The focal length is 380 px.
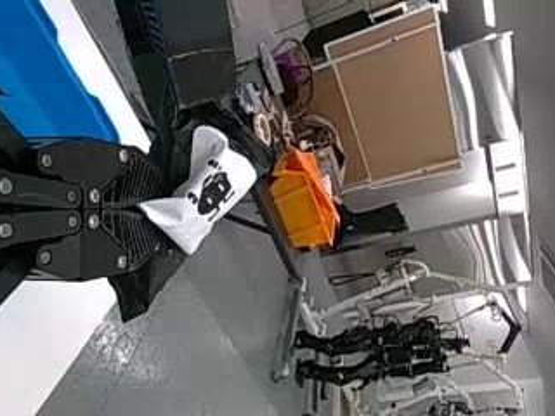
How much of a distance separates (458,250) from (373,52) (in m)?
2.95

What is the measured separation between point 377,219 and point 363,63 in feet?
8.47

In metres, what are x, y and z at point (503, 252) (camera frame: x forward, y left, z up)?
(4.814, -2.953, -0.578)

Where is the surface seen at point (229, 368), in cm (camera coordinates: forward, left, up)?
(227.4, 28.6, -96.9)

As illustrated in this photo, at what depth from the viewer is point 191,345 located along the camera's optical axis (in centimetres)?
199.0

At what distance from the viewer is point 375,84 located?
332.5 cm

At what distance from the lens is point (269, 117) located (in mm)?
1533

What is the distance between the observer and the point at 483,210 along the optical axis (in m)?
4.70

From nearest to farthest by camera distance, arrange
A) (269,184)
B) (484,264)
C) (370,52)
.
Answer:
(269,184) → (370,52) → (484,264)

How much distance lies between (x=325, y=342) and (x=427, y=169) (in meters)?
1.92

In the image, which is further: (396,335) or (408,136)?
(408,136)

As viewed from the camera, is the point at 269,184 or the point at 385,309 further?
the point at 385,309

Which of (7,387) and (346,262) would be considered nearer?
(7,387)

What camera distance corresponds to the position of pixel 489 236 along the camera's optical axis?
4747 millimetres

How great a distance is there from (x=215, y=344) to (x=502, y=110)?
12.036 feet

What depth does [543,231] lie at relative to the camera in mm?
4442

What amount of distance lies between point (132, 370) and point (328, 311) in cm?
245.2

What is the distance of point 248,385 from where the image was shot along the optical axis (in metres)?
2.45

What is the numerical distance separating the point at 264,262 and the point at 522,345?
5.03 metres

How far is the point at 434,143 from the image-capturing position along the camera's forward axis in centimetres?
352.1

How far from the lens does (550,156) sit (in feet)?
12.84

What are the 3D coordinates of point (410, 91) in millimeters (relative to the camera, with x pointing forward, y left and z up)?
(3329, -1189, 1049)

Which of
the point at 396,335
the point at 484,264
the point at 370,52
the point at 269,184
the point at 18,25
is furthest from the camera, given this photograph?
the point at 484,264
